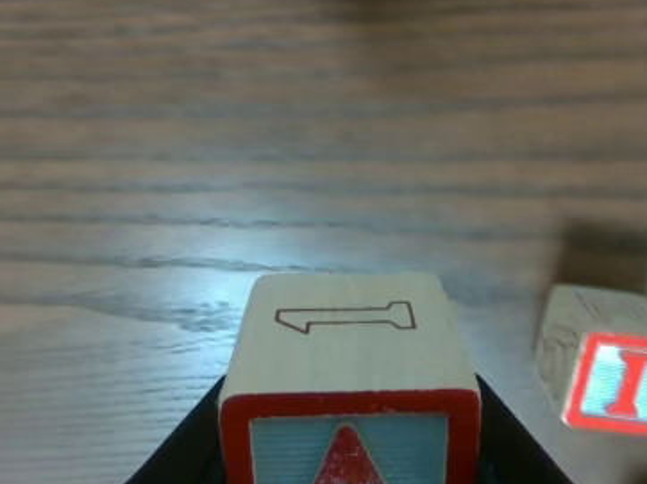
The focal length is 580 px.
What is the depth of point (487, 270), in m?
0.180
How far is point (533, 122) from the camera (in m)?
0.167
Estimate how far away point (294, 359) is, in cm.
7.4
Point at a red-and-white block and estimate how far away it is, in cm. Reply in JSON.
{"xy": [615, 350], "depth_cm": 15.2}
